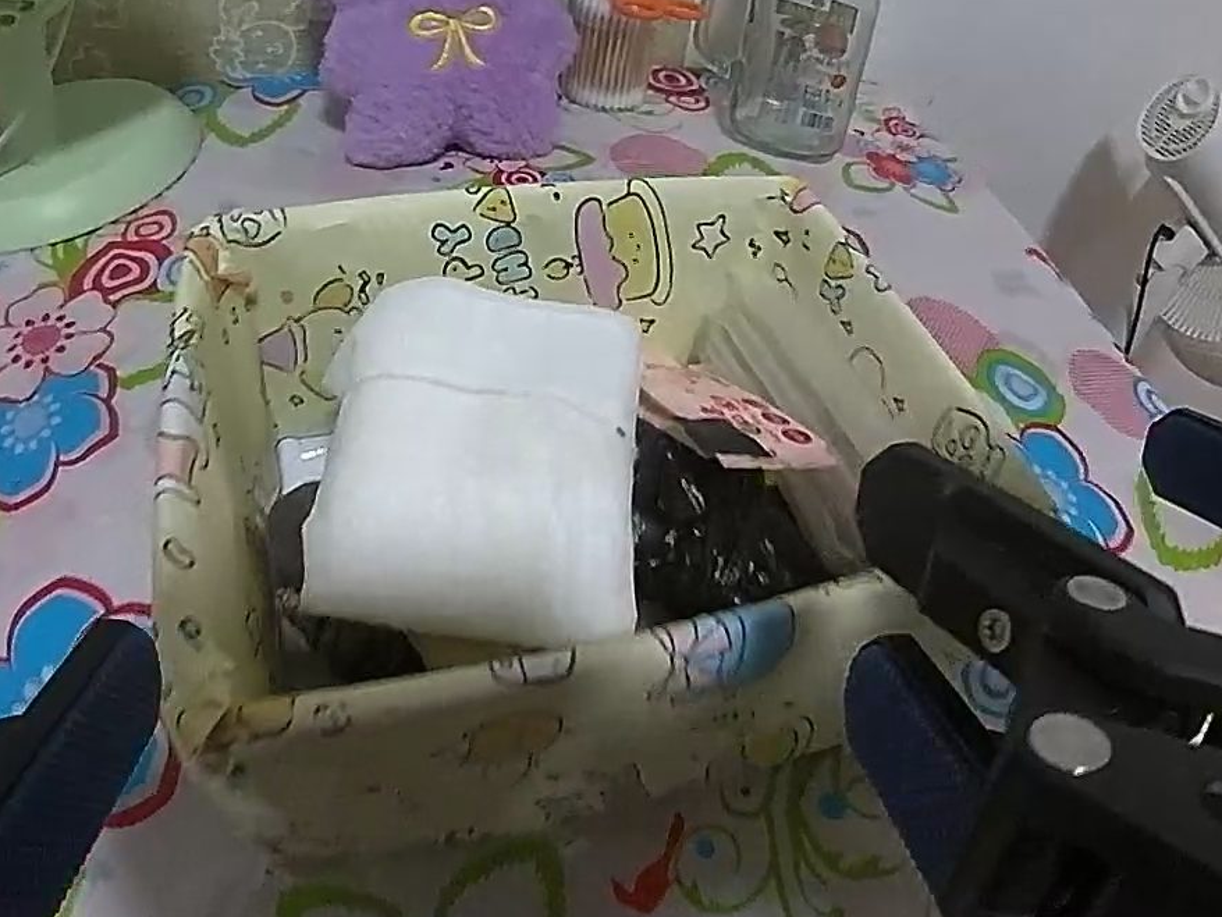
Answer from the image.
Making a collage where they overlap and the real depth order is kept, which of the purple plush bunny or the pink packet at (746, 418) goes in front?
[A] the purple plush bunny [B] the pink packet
[B]
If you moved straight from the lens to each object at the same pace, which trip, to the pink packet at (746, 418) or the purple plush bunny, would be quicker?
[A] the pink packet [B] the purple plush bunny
[A]
